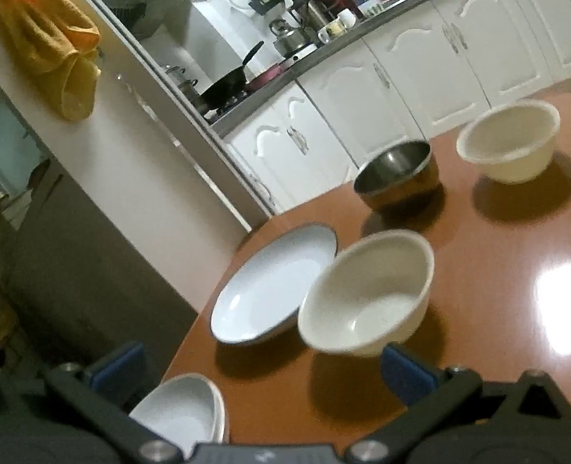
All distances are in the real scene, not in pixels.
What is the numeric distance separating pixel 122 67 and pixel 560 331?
610 millimetres

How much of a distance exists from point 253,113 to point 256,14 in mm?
983

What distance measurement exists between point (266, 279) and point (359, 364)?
19.0cm

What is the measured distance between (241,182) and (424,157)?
0.299 metres

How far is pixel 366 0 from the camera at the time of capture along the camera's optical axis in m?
1.689

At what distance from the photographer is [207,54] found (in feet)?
5.832

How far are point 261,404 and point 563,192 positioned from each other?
0.294 metres

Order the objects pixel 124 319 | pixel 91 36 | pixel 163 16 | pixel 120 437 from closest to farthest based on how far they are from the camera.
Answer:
pixel 120 437
pixel 91 36
pixel 124 319
pixel 163 16

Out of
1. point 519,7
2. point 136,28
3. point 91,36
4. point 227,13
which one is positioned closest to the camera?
point 91,36

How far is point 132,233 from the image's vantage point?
43.1cm

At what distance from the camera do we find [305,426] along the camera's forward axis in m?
0.217

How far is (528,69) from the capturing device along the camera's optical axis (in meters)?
1.184

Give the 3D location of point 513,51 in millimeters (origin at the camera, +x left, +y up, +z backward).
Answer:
(-974, 787, -1170)

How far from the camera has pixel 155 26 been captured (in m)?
1.572

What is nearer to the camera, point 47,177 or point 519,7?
point 47,177

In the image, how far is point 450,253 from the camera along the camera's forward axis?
0.262 metres

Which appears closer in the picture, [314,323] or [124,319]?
[314,323]

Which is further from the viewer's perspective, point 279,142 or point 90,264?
point 279,142

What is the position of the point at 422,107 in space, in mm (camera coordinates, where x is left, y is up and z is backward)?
(-613, 561, -1465)

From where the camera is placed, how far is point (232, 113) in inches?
43.27

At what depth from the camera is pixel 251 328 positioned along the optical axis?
351 millimetres

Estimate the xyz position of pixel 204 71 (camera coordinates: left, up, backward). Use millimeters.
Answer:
(435, 896, -1833)

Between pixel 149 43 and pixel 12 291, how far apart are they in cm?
145.7
